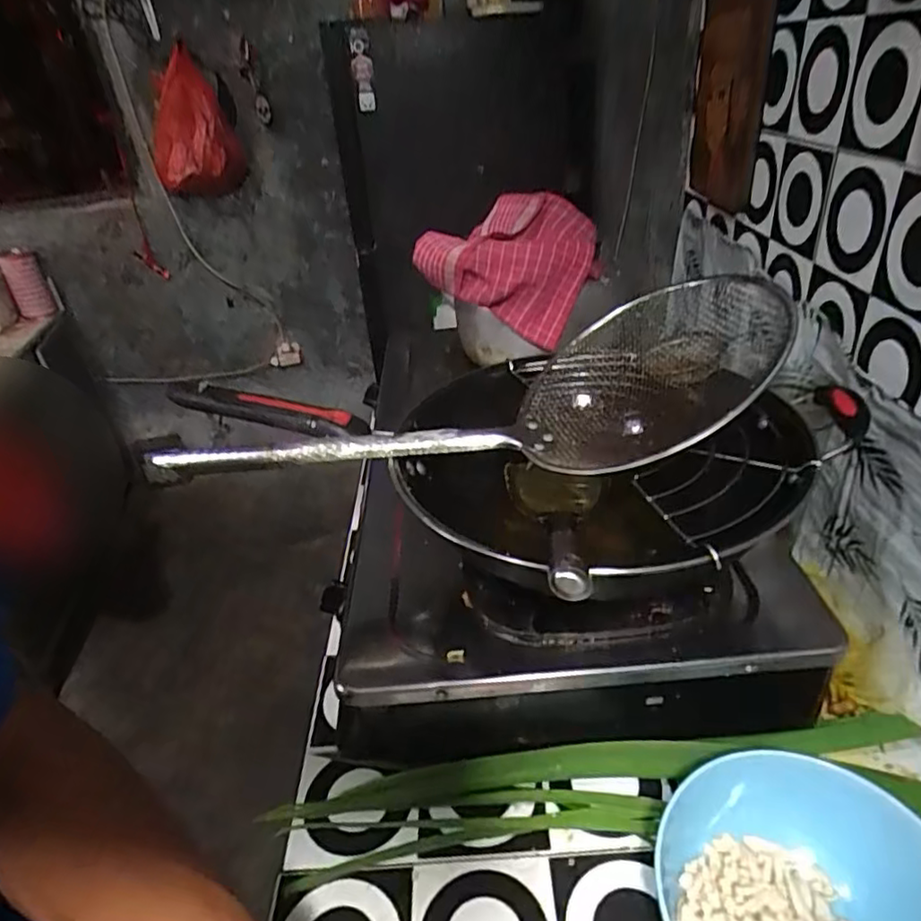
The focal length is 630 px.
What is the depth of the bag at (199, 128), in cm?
146.6
